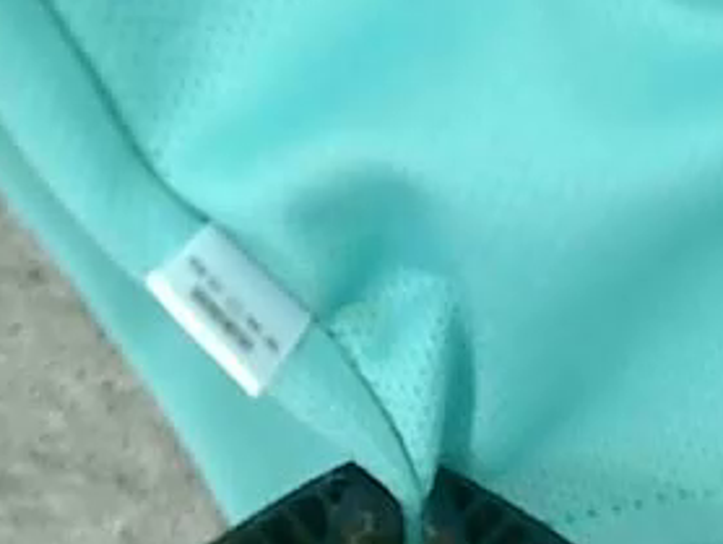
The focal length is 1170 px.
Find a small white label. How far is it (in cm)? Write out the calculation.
Location: (232, 311)
Edges: (177, 253), (284, 360)
Size in pixels = √((284 - 177)² + (360 - 253)²) = 151 px
Actual size ≈ 1.8 cm
Distance from the camera = focal length × actual size / size in pixels = 1170 × 1.8 / 151 = 13.9 cm
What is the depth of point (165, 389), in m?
0.167
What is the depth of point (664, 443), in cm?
15.0
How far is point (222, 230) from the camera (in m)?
0.141
